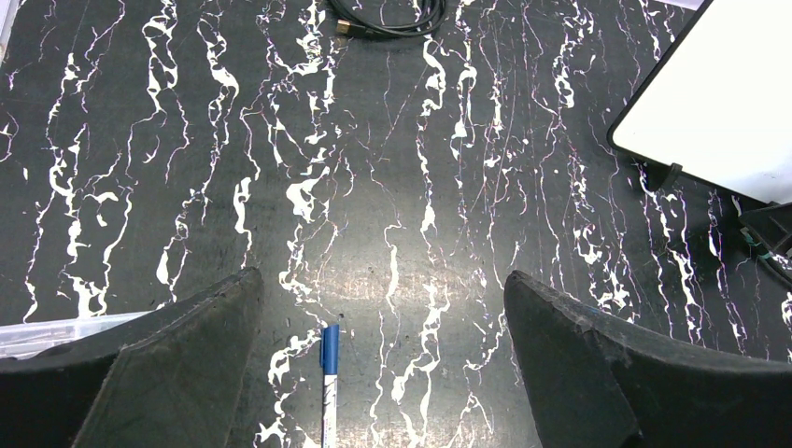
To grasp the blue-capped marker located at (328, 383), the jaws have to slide left.
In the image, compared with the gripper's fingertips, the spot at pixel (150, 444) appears lower.
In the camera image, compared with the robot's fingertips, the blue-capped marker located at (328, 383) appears lower.
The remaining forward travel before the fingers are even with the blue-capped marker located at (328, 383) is 3 cm.
